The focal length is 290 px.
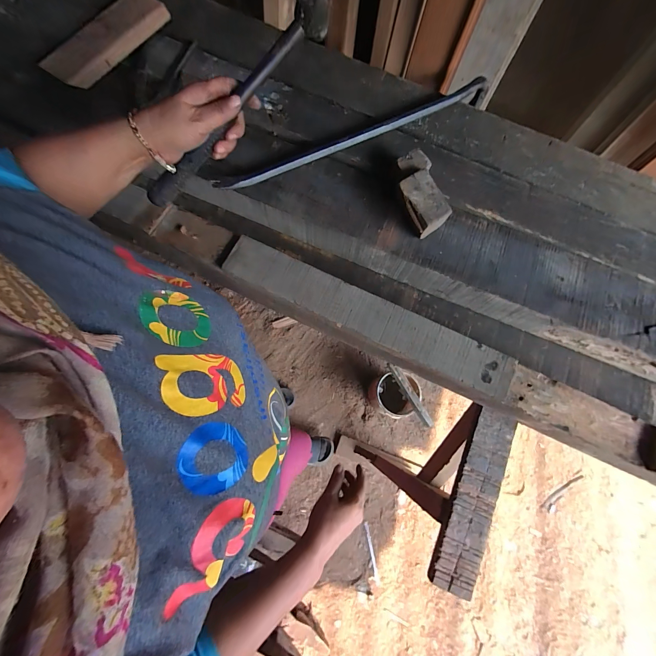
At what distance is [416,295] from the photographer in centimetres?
57.5

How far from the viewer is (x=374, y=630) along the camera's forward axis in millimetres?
1057

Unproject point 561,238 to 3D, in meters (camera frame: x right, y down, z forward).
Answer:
(0.423, -0.163, 0.534)

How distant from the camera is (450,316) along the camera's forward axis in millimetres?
571

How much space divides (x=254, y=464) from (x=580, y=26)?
62.78 inches

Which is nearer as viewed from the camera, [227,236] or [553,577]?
[227,236]

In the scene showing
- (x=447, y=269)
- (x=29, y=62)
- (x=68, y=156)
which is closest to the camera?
(x=68, y=156)

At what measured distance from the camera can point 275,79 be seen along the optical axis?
0.582m

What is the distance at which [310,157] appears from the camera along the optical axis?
0.527 metres

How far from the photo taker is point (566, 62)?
1035mm

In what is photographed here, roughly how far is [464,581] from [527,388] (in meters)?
0.360

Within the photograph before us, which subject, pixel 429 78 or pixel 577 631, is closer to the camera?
pixel 429 78

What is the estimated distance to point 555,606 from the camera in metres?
1.097

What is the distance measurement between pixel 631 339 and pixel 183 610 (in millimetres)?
686

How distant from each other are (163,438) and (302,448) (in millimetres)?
588

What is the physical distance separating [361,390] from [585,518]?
3.367 ft

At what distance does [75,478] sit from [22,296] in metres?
0.074

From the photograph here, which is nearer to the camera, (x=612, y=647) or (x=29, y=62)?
(x=29, y=62)

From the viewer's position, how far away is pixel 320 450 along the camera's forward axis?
3.821 feet

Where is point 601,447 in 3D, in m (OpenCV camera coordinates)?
(0.450, 0.196, 0.484)

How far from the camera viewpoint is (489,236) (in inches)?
20.85

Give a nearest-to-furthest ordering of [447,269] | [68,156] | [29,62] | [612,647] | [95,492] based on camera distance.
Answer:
[95,492], [68,156], [447,269], [29,62], [612,647]

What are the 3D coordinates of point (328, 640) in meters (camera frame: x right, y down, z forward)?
(0.001, 1.092, 1.029)
